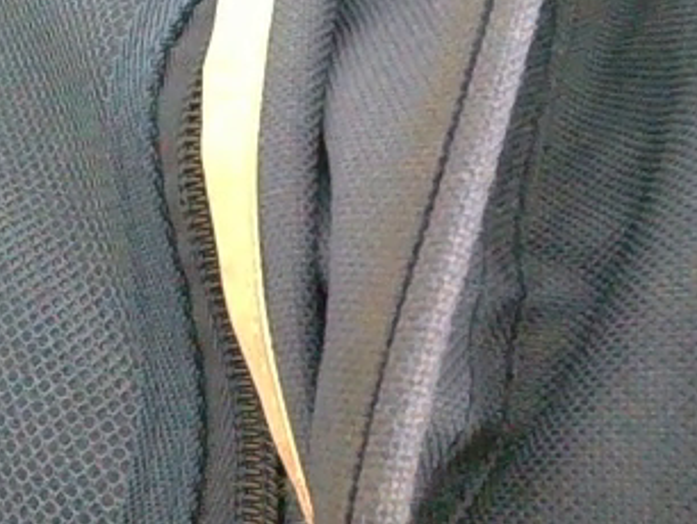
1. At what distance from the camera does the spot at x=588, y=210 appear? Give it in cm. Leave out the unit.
11.2
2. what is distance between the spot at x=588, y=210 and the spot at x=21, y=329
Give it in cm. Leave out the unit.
8.0
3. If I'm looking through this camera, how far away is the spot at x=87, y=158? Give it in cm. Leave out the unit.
12.9
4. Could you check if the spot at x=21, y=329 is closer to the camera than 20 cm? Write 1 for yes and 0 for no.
1
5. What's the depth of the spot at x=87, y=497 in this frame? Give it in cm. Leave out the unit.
11.6
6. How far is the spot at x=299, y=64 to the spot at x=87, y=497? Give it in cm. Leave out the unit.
6.4
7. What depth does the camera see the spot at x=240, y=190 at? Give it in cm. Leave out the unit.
9.2
